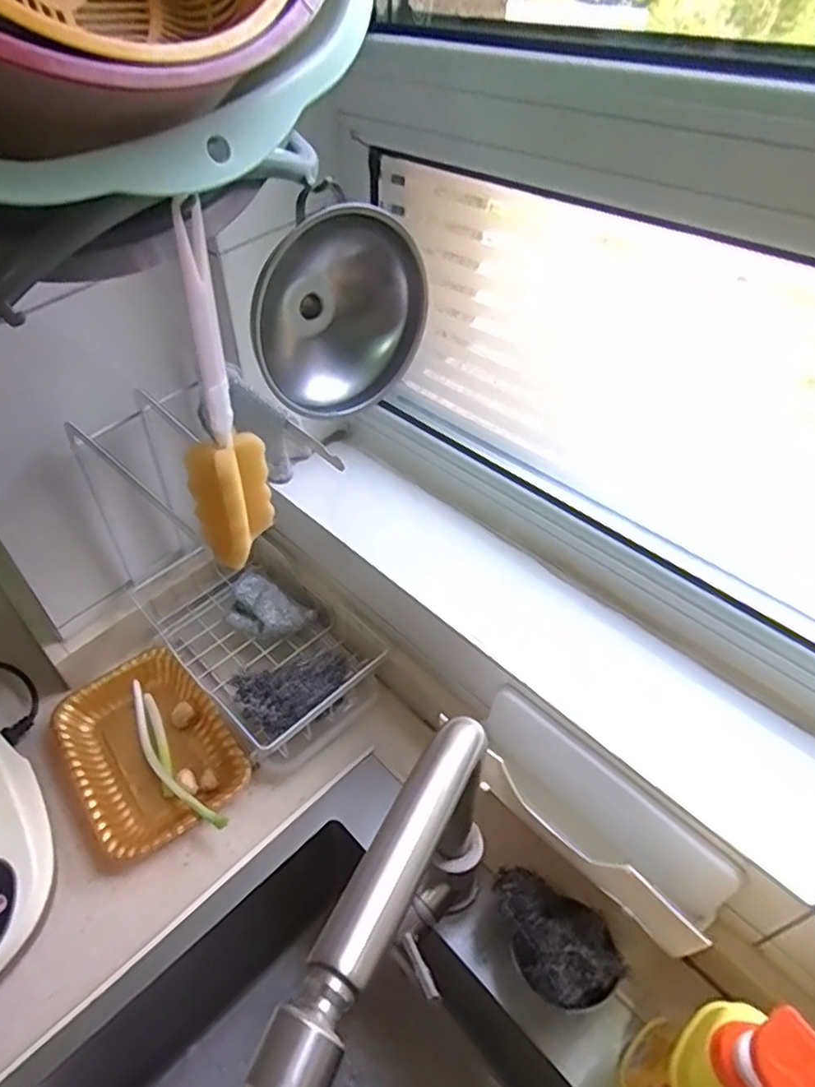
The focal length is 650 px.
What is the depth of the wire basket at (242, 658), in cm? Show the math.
Opposite edges: (198, 548), (341, 733)
Actual span across the line of sight ≈ 23.8 cm
Apparent span = √((341 - 198)² + (733 - 548)²) = 234 px
Depth = focal length · actual span / apparent span = 650 · 23.8 / 234 = 66.1 cm
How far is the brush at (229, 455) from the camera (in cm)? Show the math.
Opposite edges: (181, 199), (237, 572)
Actual span across the line of sight ≈ 21.0 cm
Apparent span = √((237 - 181)² + (572 - 199)²) = 377 px
Depth = focal length · actual span / apparent span = 650 · 21.0 / 377 = 36.2 cm
